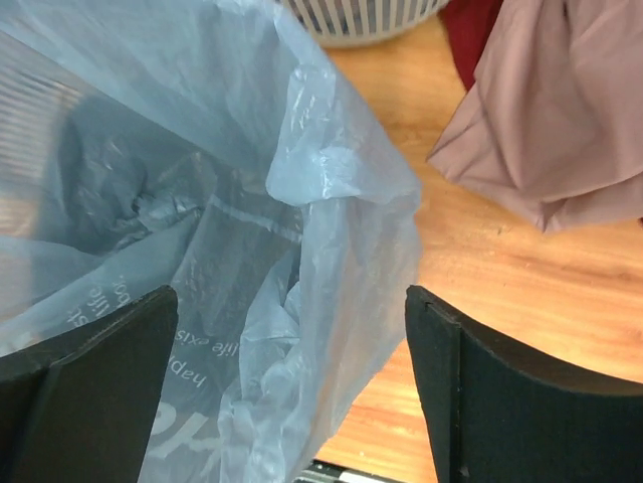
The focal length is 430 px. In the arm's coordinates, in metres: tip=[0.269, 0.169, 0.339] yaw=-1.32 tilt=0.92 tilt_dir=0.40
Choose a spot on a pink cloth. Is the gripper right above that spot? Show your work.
Pink cloth: pixel (635, 146)
Where the gripper would land: (304, 290)
Error right in the image ~ 0.159 m
Error up in the image ~ 0.071 m
Image right, in the arm's axes = (cos(yaw), sin(yaw)) = (cos(-1.32), sin(-1.32)) = (0.248, -0.969)
Image up, in the arm's axes = (-sin(yaw), cos(yaw)) = (0.969, 0.248)
Move = error right * image right + error up * image up = 0.159 * (0.248, -0.969) + 0.071 * (0.969, 0.248) = (0.108, -0.136) m
New position = tip + move = (0.269, 0.169) + (0.108, -0.136) = (0.377, 0.033) m
Length of the move = sqrt(0.108**2 + (-0.136)**2) = 0.174 m
Lined up (within 0.02 m)? 0.174 >= 0.02, so no
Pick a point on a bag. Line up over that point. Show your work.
Bag: pixel (138, 143)
Where the gripper would land: (304, 290)
Error right in the image ~ -0.175 m
Error up in the image ~ 0.109 m
Image right, in the arm's axes = (cos(yaw), sin(yaw)) = (cos(-1.32), sin(-1.32)) = (0.248, -0.969)
Image up, in the arm's axes = (-sin(yaw), cos(yaw)) = (0.969, 0.248)
Move = error right * image right + error up * image up = -0.175 * (0.248, -0.969) + 0.109 * (0.969, 0.248) = (0.062, 0.197) m
New position = tip + move = (0.269, 0.169) + (0.062, 0.197) = (0.331, 0.366) m
Length of the move = sqrt(0.062**2 + 0.197**2) = 0.207 m
Lined up before the move (within 0.02 m)? 0.207 >= 0.02, so no
